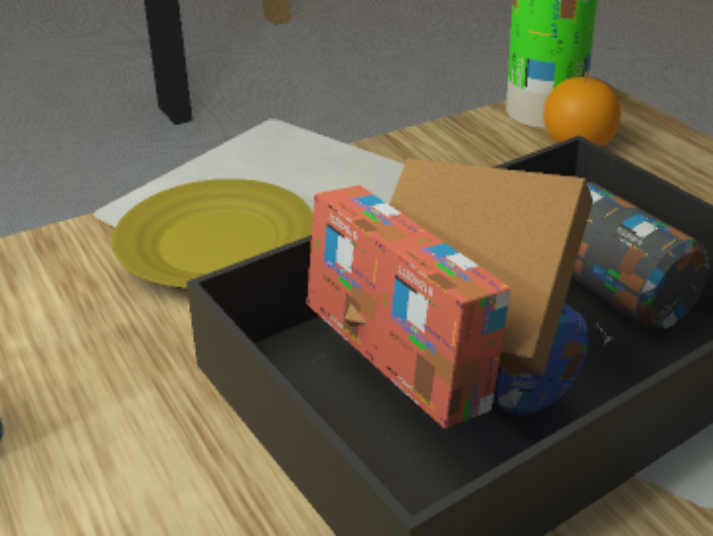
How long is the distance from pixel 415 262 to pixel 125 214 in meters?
0.372

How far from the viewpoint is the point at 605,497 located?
604 mm

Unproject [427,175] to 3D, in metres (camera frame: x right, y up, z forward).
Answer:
(0.050, 0.064, 0.662)

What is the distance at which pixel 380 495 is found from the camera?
20.21 inches

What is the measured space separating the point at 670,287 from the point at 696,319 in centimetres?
6.0

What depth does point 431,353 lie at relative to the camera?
57.1cm

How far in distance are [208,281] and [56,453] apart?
146mm

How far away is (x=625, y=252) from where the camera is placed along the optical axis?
70.1 cm

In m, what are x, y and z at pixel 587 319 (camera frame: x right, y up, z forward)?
(0.180, -0.040, 0.743)

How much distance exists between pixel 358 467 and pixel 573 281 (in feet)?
1.006

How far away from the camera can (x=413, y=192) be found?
0.659 metres

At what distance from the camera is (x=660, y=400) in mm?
590

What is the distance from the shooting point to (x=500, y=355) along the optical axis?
0.586 meters

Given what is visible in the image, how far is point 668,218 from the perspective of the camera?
2.551 ft
